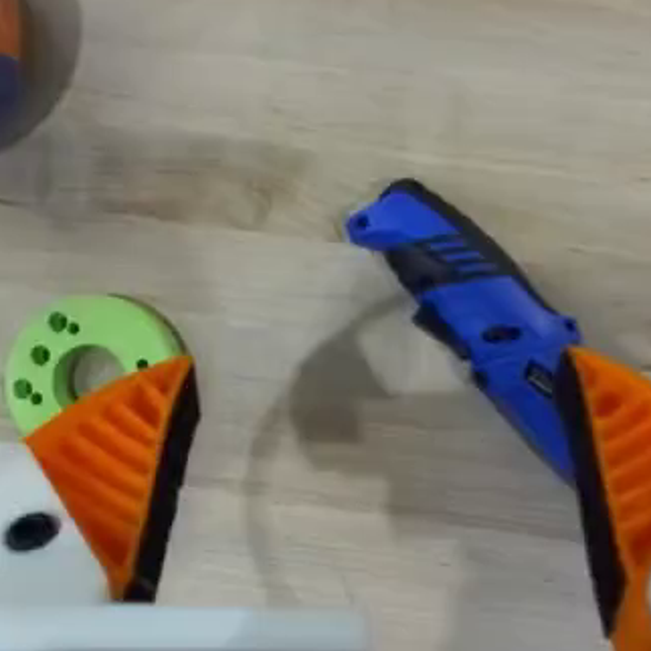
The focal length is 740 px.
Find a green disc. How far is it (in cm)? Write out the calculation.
Pixel: (110, 324)
Edges: (5, 387), (152, 311)
Size in pixels = sqrt((152 - 5)^2 + (387 - 311)^2) = 165 px
True size ≈ 8.4 cm
Depth = focal length * true size / size in pixels = 740 * 8.4 / 165 = 37.7 cm
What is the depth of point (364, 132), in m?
0.388
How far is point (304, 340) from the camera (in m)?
0.387
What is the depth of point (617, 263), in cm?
38.0
